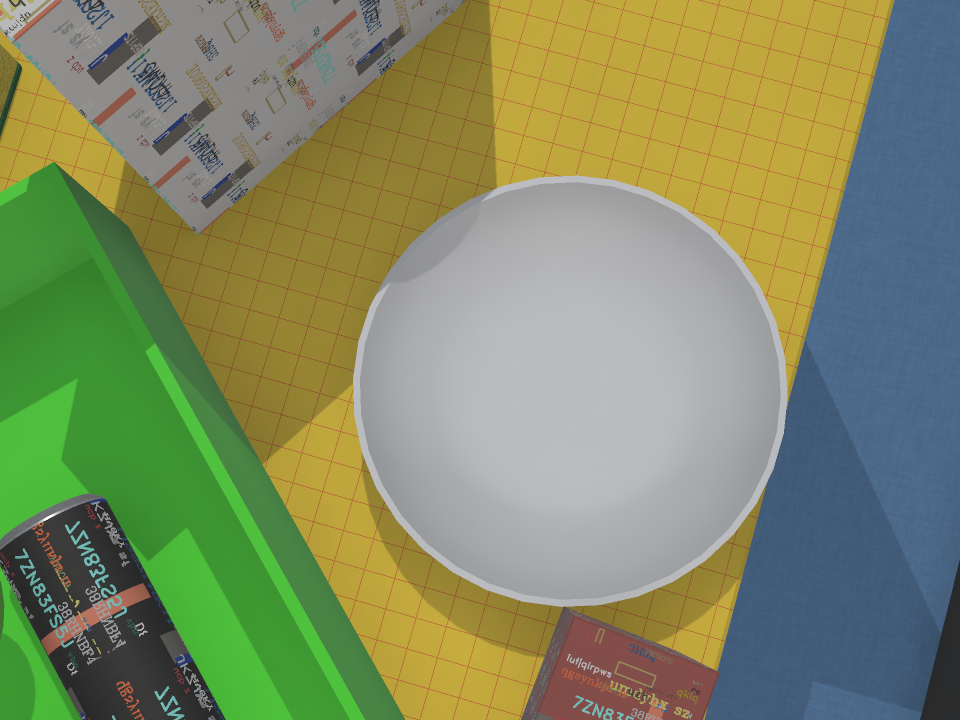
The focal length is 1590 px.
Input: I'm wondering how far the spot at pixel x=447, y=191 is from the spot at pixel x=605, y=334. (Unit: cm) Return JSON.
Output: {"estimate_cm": 10.1}
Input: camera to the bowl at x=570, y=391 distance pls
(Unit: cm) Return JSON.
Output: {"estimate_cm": 73.2}
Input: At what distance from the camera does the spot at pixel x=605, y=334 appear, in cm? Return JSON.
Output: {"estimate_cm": 73.5}
